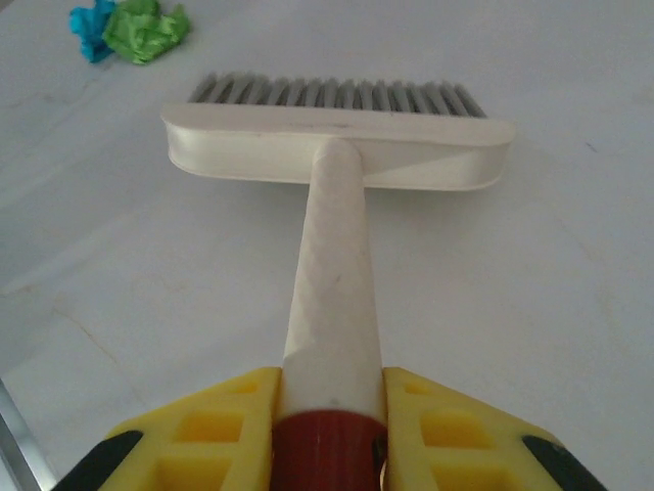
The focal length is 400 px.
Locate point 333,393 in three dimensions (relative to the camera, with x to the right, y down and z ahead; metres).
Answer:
(0.002, 0.029, 0.078)

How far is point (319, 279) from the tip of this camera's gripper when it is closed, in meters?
0.026

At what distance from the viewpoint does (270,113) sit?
0.544 feet

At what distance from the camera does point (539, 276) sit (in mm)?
190

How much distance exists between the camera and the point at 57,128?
1.042 feet

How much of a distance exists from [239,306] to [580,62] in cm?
24.2

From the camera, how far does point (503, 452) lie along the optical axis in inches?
2.47

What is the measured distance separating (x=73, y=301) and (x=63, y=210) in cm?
7.4

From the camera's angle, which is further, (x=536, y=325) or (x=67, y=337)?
(x=67, y=337)

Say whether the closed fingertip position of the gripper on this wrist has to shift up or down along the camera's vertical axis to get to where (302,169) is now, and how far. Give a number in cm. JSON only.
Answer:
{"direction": "up", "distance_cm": 6.6}

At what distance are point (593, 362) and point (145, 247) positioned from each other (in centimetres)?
24.6

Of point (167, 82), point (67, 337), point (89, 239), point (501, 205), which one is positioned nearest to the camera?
point (501, 205)

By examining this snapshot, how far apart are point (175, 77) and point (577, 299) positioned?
30.7cm

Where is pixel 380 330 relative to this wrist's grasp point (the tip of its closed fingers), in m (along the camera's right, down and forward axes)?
(0.026, 0.008, 0.103)

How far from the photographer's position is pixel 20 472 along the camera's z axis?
0.684 ft

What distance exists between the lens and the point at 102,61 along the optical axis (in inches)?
13.39

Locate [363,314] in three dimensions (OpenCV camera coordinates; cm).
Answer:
(0.9, 1.6, 9.5)

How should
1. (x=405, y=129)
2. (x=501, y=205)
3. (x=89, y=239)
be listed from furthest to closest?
(x=89, y=239) > (x=501, y=205) > (x=405, y=129)

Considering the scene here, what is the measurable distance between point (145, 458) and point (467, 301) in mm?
163

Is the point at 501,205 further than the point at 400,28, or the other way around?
the point at 400,28

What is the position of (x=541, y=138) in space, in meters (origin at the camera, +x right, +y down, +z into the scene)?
(0.119, -0.059, 0.219)

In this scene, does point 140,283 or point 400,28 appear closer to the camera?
point 140,283

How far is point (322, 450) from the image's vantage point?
0.071m

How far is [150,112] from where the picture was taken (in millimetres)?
300

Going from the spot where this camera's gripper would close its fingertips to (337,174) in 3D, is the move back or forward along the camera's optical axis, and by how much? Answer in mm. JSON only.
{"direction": "forward", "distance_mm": 45}

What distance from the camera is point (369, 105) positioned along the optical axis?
189 millimetres

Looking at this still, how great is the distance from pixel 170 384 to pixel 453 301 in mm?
152
